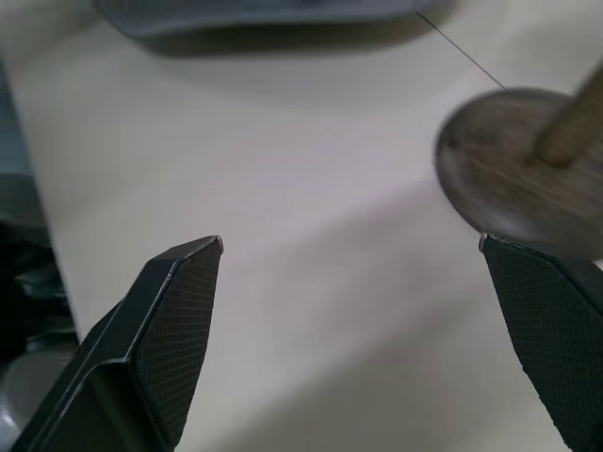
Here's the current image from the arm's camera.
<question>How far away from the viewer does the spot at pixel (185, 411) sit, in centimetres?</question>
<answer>7.3 cm</answer>
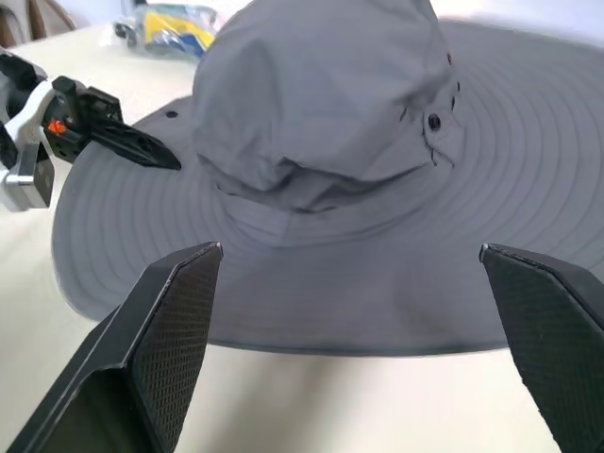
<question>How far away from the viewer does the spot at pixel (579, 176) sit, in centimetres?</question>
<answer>20.4 cm</answer>
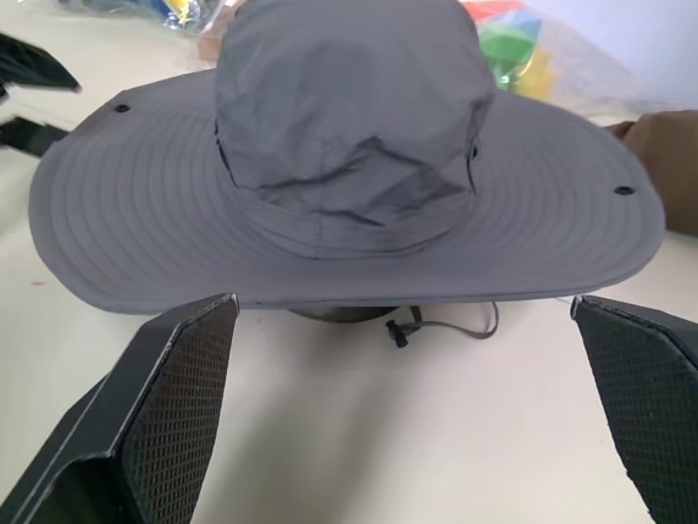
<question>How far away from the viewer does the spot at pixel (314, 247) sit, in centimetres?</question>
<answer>19.1 cm</answer>
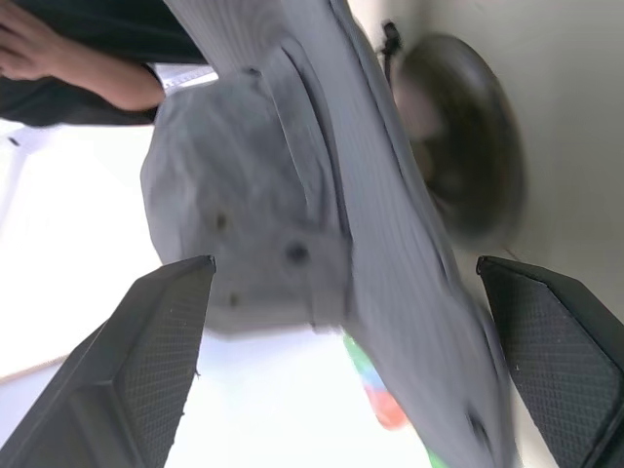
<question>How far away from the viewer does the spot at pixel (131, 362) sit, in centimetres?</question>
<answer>6.0 cm</answer>
